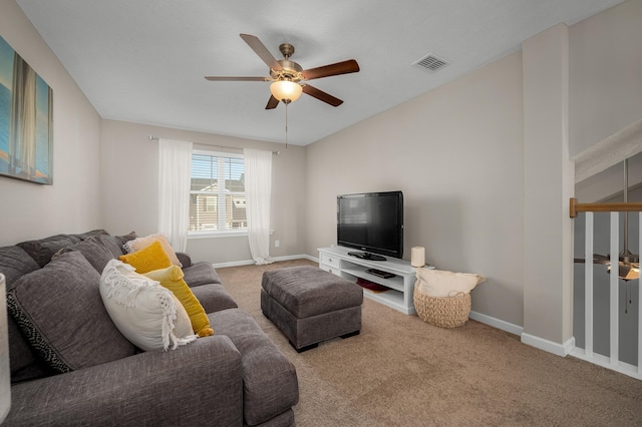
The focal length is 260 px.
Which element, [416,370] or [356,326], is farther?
[356,326]

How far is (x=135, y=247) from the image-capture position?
2.45m

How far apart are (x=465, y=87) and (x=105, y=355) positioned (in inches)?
132

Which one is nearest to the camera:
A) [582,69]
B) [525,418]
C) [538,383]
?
[525,418]

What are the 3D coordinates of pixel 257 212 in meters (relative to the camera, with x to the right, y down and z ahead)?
(-1.23, -0.01, 4.98)

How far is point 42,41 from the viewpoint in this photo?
2.02m

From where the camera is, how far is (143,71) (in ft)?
8.36

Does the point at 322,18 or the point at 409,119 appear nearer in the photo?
the point at 322,18

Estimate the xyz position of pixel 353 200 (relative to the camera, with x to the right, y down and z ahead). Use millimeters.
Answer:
(454, -175, 3592)

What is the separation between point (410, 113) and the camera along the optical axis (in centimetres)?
318

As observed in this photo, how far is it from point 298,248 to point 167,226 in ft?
8.15

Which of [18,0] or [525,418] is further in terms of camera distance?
[18,0]

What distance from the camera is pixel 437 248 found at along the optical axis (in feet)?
9.57

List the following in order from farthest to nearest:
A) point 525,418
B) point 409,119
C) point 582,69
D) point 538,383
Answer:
point 409,119
point 582,69
point 538,383
point 525,418

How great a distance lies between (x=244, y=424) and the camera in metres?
1.11

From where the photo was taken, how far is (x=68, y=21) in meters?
1.87

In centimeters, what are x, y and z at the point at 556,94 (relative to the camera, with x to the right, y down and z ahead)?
(178, -90, 195)

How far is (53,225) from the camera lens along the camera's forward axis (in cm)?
220

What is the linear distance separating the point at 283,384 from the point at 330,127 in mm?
3895

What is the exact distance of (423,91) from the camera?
2992 millimetres

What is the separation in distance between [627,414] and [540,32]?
2.58m

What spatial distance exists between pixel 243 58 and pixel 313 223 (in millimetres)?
3430

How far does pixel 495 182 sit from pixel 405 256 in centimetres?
132
